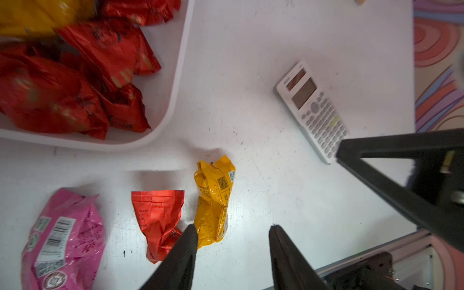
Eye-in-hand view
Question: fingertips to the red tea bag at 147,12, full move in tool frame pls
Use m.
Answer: left by 0.091 / up by 0.126 / forward by 0.151

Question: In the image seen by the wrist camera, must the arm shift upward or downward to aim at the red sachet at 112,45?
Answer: up

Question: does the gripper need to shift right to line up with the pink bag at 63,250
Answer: No.

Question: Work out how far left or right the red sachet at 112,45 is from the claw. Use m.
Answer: left by 0.115

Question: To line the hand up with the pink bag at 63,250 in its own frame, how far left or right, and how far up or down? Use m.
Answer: left by 0.149 / down by 0.055

